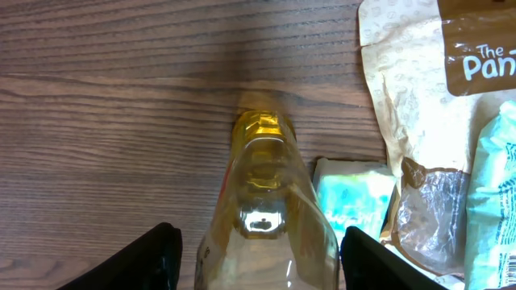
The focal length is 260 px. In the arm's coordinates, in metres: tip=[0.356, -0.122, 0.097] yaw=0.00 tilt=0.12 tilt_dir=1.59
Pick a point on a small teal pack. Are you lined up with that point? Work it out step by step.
Small teal pack: pixel (355, 193)
Going straight down, the gripper lands at: (258, 145)
Gap right in the image: about 0.065 m
Gap up in the image: about -0.024 m
Image right, in the arm's axes = (cos(yaw), sin(yaw)) = (cos(0.00), sin(0.00)) = (1.000, 0.000)
Image up, in the arm's axes = (-sin(yaw), cos(yaw)) = (0.000, 1.000)
Move = gap right * image right + gap up * image up = 0.065 * (1.000, 0.000) + (-0.024) * (0.000, 1.000) = (0.065, -0.024) m
New position = tip + move = (0.356, -0.122) + (0.065, -0.024) = (0.421, -0.146) m
Length of the move = sqrt(0.065^2 + (-0.024)^2) = 0.069 m
Lined up (within 0.02 m)? 0.069 >= 0.02, so no
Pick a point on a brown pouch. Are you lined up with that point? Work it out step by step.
Brown pouch: pixel (411, 105)
Going straight down, the gripper lands at: (258, 145)
Gap right in the image: about 0.092 m
Gap up in the image: about 0.035 m
Image right, in the arm's axes = (cos(yaw), sin(yaw)) = (cos(0.00), sin(0.00)) = (1.000, 0.000)
Image up, in the arm's axes = (-sin(yaw), cos(yaw)) = (0.000, 1.000)
Move = gap right * image right + gap up * image up = 0.092 * (1.000, 0.000) + 0.035 * (0.000, 1.000) = (0.092, 0.035) m
New position = tip + move = (0.356, -0.122) + (0.092, 0.035) = (0.448, -0.087) m
Length of the move = sqrt(0.092^2 + 0.035^2) = 0.098 m
Lined up (within 0.02 m)? 0.098 >= 0.02, so no
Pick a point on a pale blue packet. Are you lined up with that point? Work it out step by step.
Pale blue packet: pixel (496, 202)
Going straight down, the gripper lands at: (258, 145)
Gap right in the image: about 0.138 m
Gap up in the image: about -0.016 m
Image right, in the arm's axes = (cos(yaw), sin(yaw)) = (cos(0.00), sin(0.00)) = (1.000, 0.000)
Image up, in the arm's axes = (-sin(yaw), cos(yaw)) = (0.000, 1.000)
Move = gap right * image right + gap up * image up = 0.138 * (1.000, 0.000) + (-0.016) * (0.000, 1.000) = (0.138, -0.016) m
New position = tip + move = (0.356, -0.122) + (0.138, -0.016) = (0.494, -0.138) m
Length of the move = sqrt(0.138^2 + (-0.016)^2) = 0.139 m
Lined up (within 0.02 m)? 0.139 >= 0.02, so no
